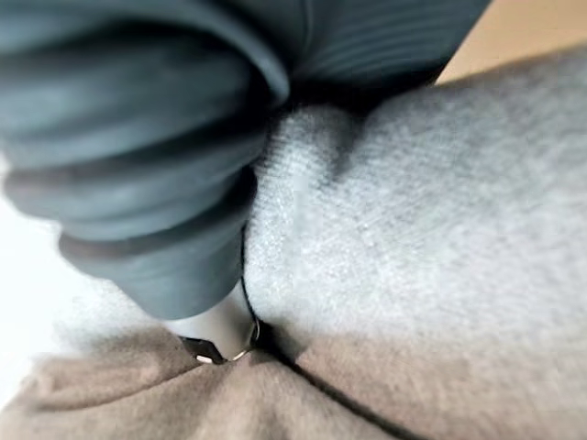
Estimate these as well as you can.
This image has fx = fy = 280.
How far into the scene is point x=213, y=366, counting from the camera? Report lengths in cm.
8.6cm
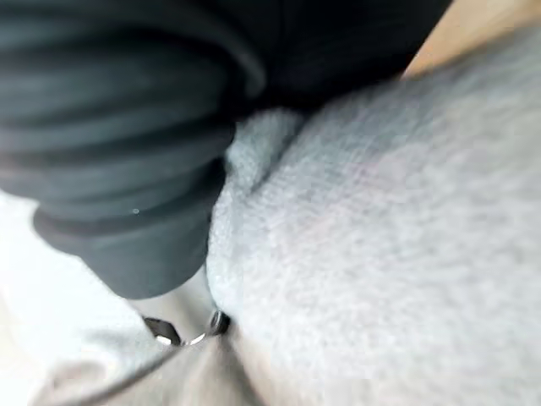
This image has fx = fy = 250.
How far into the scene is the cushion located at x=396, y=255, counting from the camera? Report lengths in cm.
4.5cm
